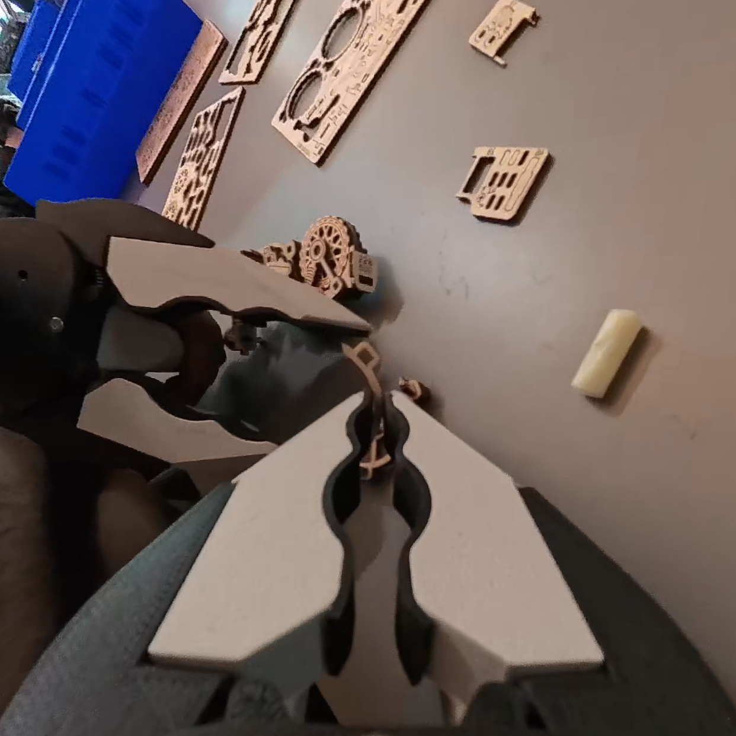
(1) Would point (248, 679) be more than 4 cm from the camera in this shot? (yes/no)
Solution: Yes.
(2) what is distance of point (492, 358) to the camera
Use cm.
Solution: Maybe 17.3 cm.
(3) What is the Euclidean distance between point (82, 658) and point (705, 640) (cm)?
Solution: About 12.7 cm.
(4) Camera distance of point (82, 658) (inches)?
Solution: About 2.3 in.
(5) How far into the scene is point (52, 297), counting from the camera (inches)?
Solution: That's 7.4 in.
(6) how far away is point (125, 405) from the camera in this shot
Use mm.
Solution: Roughly 186 mm from the viewpoint.
